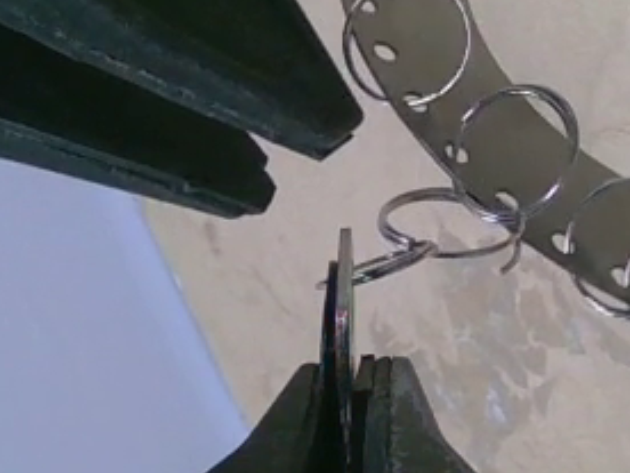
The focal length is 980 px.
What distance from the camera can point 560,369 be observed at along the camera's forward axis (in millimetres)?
436

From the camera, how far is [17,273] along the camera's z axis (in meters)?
0.690

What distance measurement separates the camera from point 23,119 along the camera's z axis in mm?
139

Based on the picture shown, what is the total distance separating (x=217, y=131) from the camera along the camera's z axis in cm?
16.2

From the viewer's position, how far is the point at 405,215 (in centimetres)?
48.9

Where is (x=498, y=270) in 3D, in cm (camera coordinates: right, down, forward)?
(8.6, 1.6, 44.9)

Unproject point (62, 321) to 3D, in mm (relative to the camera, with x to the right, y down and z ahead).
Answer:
(-170, 57, 693)

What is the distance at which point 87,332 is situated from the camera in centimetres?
69.9

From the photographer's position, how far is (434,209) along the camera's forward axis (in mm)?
469

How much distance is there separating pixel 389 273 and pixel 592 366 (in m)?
0.123

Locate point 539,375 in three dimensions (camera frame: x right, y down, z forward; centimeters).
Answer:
(10.5, 6.4, 44.8)

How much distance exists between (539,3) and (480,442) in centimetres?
22.5

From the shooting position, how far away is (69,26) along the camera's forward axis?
4.84 inches

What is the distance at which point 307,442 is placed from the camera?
0.362 feet

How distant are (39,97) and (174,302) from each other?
0.592m

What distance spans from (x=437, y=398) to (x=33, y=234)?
0.334 metres

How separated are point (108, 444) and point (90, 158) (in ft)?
1.838
